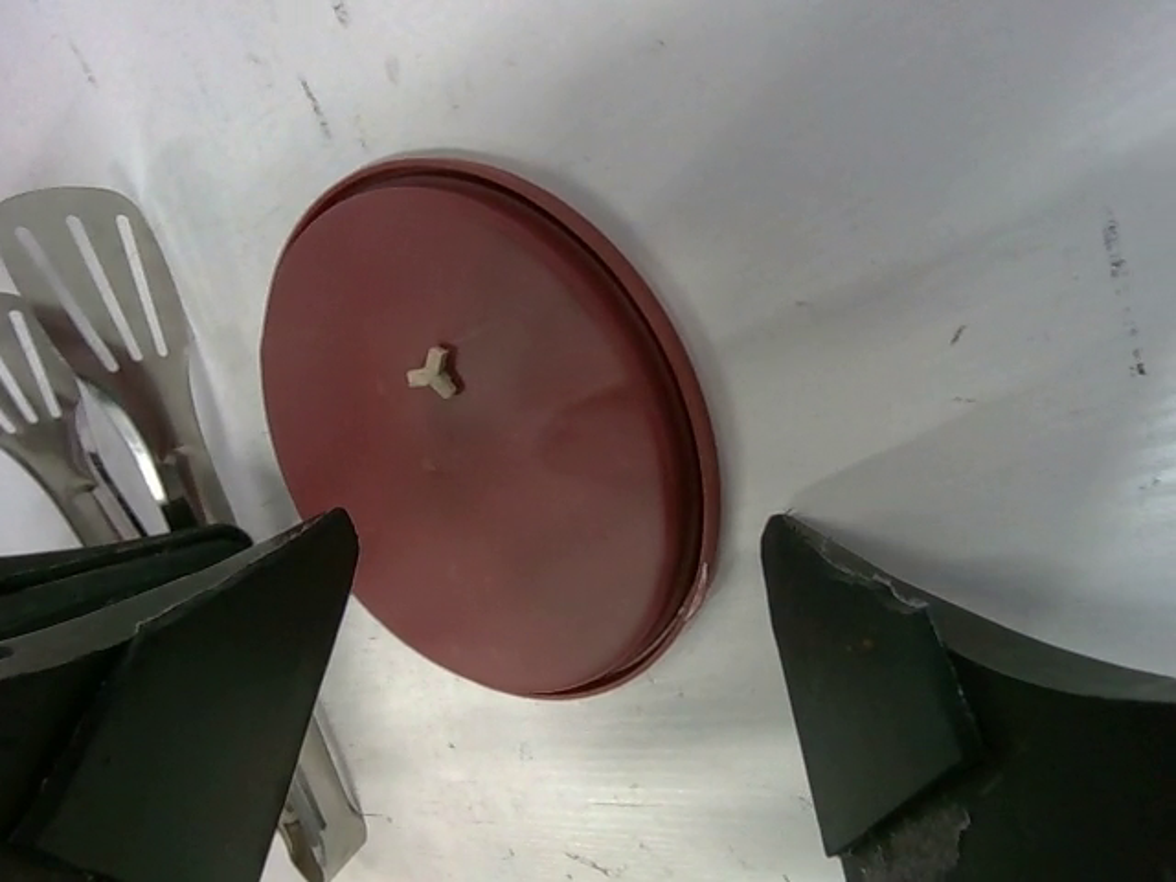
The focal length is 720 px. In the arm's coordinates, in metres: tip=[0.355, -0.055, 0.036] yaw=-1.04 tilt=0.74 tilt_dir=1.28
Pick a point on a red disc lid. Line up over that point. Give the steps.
Red disc lid: pixel (484, 386)
Going straight down, the gripper lands at: (591, 508)
Gap right in the image ≈ -0.028 m
Gap up in the image ≈ 0.023 m
Image right, in the arm's axes = (cos(yaw), sin(yaw)) = (cos(-1.04), sin(-1.04)) = (0.506, -0.862)
Image up, in the arm's axes = (-sin(yaw), cos(yaw)) = (0.862, 0.506)
Move = gap right × image right + gap up × image up = -0.028 × (0.506, -0.862) + 0.023 × (0.862, 0.506) = (0.006, 0.036) m
Goal = tip + move = (0.355, -0.055) + (0.006, 0.036) = (0.361, -0.019) m
Distance to move = √(0.006² + 0.036²) = 0.036 m
Lined up before moving (within 0.02 m)? 0.036 ≥ 0.02, so no
